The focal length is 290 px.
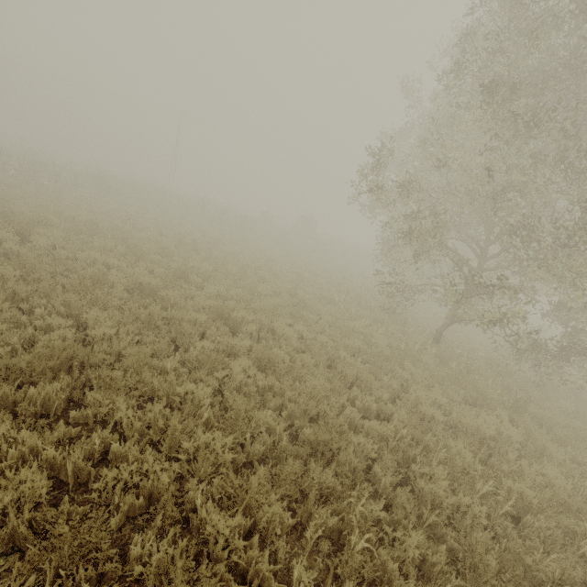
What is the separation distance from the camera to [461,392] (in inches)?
326

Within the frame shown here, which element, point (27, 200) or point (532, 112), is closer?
point (532, 112)

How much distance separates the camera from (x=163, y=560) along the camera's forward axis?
2.65 meters

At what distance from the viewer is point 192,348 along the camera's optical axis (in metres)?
6.34

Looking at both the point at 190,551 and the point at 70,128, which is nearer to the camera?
the point at 190,551

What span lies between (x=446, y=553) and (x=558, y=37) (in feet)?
38.1

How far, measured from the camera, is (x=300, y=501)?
412cm

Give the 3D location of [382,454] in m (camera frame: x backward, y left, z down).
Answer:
(-4.99, -1.51, 2.74)

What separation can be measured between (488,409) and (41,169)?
3209cm

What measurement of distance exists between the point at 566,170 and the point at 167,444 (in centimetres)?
1029

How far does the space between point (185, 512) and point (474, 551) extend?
373 centimetres

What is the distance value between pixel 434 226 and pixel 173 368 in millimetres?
8740

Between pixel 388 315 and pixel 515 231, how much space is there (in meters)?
5.77

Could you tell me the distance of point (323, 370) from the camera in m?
7.26

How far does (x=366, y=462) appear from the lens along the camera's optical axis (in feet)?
16.3

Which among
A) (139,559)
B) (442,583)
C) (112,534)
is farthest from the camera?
(442,583)

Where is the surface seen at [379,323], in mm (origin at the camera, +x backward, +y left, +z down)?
(-12586, -3677, 1278)

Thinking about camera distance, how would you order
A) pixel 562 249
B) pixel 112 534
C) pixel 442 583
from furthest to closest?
pixel 562 249, pixel 442 583, pixel 112 534

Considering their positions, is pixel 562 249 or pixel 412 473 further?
pixel 562 249

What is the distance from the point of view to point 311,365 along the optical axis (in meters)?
7.03

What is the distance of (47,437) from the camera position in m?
3.59

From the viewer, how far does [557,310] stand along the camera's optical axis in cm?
1087

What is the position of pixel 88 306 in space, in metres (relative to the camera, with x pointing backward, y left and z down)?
(-6.69, 4.67, 0.30)
